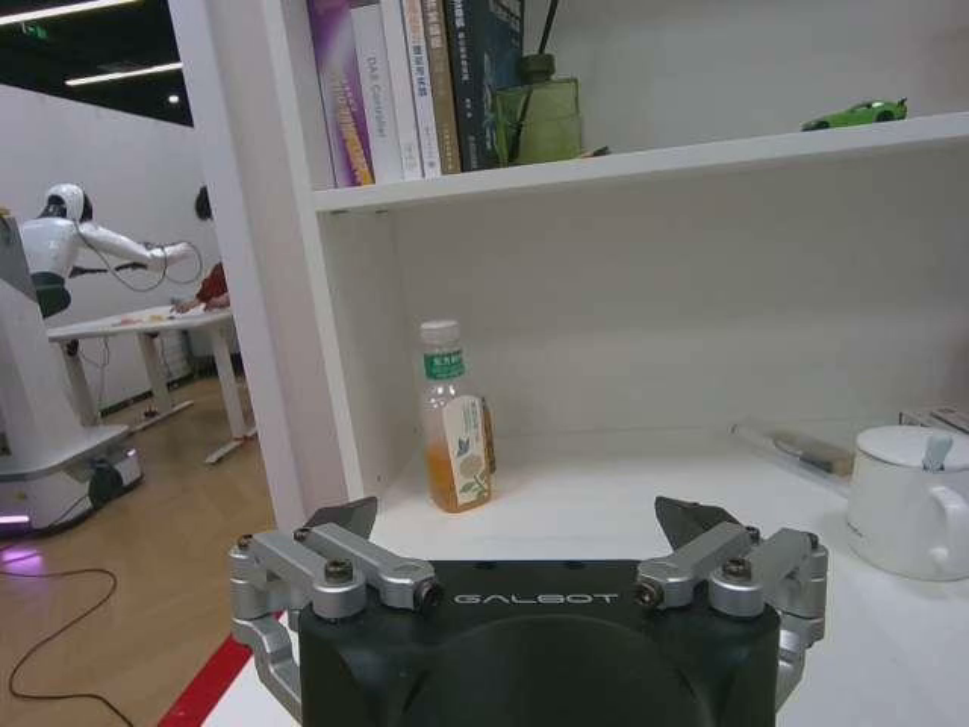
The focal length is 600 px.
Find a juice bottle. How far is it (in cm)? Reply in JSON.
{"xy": [459, 450], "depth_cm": 62.5}
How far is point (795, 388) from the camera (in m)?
0.777
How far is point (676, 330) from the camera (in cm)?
78.1
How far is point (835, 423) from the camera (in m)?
0.764
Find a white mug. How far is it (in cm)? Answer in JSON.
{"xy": [910, 480], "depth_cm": 43.9}
